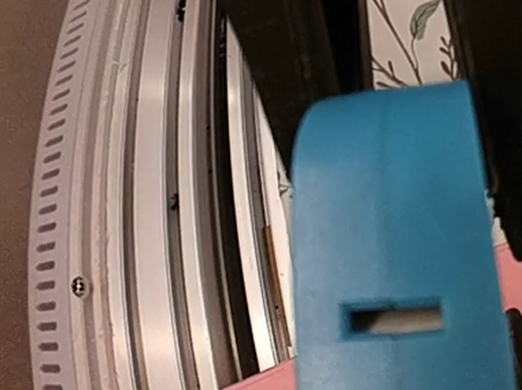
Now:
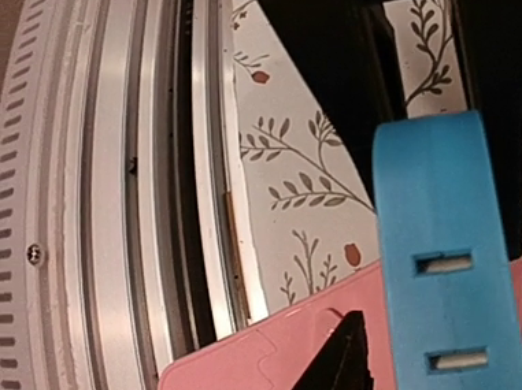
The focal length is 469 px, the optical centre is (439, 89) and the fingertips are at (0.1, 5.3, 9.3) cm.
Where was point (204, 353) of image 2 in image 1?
[247, 384]
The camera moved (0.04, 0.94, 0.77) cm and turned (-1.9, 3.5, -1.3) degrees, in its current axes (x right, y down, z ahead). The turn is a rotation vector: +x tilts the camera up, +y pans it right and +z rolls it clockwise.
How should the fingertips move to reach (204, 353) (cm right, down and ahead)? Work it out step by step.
Match in image 1: (247, 384)
Lens distortion: too large to triangulate
Depth ≈ 11.8 cm
Right of the camera ≈ -7.4 cm
Down from the camera ≈ 8.3 cm
Offset = (right, down, depth) − fingertips = (-7.4, 8.3, 11.8) − (0.1, 5.3, 9.3) = (-7.5, 3.0, 2.5) cm
Is that point where the fingertips would close? no
